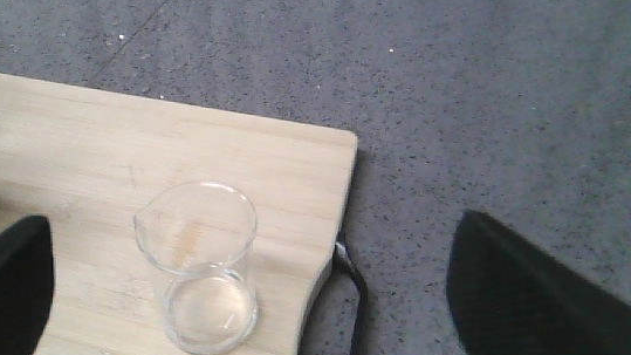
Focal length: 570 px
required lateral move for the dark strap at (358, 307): Right
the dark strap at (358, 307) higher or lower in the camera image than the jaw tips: Lower
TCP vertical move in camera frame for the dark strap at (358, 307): Down
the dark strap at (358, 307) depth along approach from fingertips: 120 mm
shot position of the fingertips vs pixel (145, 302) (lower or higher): Higher
